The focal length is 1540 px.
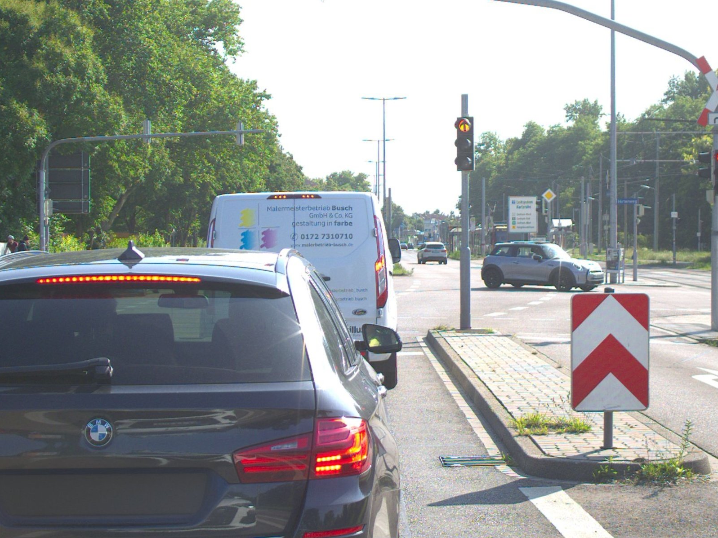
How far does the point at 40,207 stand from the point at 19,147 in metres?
7.09

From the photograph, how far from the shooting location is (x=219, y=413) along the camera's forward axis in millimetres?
4514

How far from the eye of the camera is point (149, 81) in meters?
65.7

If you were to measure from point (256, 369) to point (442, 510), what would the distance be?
4184 mm

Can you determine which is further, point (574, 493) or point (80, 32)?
point (80, 32)

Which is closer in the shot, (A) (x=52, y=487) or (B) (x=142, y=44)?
(A) (x=52, y=487)

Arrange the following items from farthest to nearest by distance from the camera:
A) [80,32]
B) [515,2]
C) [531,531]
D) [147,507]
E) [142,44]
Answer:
[142,44] → [80,32] → [515,2] → [531,531] → [147,507]

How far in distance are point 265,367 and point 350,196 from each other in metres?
10.2

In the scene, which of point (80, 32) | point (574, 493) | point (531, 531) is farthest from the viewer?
point (80, 32)

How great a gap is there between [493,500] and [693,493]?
4.39 feet

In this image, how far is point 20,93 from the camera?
184 feet

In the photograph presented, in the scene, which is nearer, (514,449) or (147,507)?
(147,507)

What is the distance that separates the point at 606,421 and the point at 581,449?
5.59 feet

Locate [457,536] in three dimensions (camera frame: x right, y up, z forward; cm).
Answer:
(51, -137, 795)

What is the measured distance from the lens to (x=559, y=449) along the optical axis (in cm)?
1027

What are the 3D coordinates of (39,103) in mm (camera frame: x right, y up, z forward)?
(-11659, 6017, 56028)

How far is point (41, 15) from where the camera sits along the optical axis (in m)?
58.1

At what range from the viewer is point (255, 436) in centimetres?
454

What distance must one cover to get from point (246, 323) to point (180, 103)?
62.8 metres

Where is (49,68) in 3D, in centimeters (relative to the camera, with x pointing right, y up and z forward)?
(-1149, 738, 5699)

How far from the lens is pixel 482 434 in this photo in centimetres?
1188

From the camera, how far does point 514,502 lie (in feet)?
29.1

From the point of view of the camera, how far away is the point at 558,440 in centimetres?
1059
